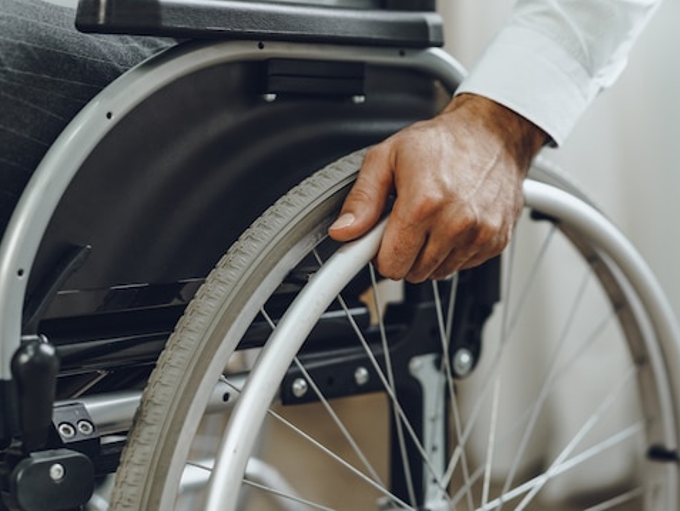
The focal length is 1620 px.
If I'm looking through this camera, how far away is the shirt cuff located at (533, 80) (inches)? Roughly 54.3 inches.
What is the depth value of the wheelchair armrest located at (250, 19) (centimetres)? About 126.4 centimetres from the camera.
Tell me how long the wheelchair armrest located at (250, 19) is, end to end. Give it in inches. Around 11.1 inches long.
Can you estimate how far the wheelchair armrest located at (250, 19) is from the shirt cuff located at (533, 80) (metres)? The distance is about 0.262 metres.
